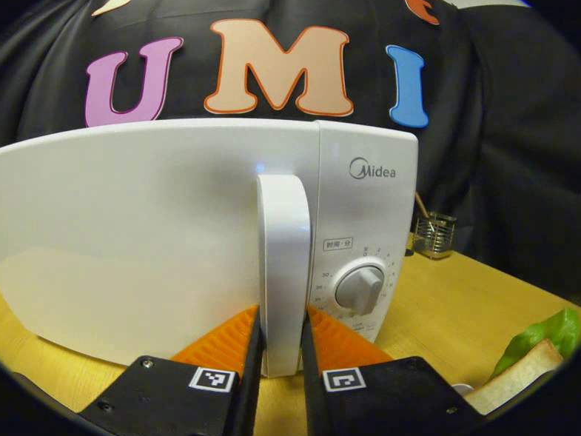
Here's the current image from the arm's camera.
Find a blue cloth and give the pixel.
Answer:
Blue cloth not found
Where in the image do you see the white microwave oven, and how far from the camera (in m)?
Answer:
140,232, 0.11 metres
